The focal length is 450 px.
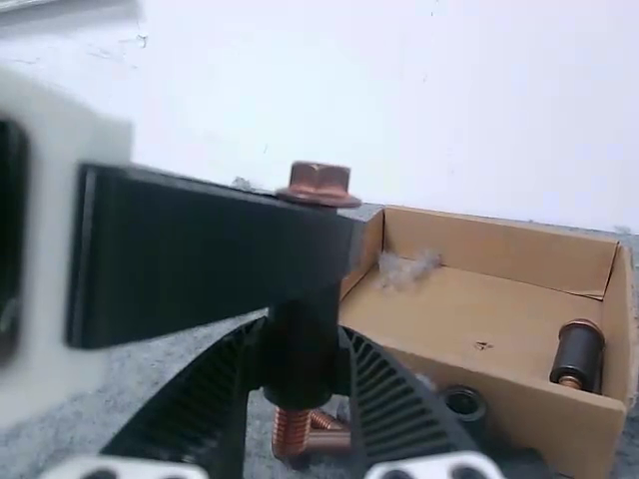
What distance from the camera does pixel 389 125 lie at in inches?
17.61

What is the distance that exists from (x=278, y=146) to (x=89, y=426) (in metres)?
0.373

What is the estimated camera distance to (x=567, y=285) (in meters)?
0.295

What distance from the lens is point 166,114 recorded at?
23.36 inches

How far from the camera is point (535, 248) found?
29.7 cm

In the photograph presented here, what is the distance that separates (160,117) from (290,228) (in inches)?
22.78

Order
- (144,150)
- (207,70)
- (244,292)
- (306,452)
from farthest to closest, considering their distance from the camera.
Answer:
1. (144,150)
2. (207,70)
3. (306,452)
4. (244,292)

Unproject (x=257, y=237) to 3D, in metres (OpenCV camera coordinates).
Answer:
(-0.013, -0.001, 0.081)

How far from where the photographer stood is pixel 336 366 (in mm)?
116

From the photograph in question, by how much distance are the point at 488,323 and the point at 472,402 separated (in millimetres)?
105

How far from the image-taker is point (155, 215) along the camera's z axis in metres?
0.061

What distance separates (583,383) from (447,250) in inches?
5.32

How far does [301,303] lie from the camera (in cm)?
11.0

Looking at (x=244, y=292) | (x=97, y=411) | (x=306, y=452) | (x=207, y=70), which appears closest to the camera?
(x=244, y=292)

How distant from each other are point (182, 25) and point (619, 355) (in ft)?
1.753

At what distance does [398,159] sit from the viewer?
45.7cm

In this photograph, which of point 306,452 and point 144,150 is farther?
point 144,150

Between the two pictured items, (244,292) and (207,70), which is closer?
(244,292)

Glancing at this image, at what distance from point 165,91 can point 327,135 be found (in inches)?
9.46

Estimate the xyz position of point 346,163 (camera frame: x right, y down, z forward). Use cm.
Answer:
(1.9, -8.4, 48.8)

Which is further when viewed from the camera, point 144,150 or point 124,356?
point 144,150

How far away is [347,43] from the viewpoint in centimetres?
43.6

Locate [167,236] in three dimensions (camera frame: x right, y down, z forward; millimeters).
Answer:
(-23, -1, 64)
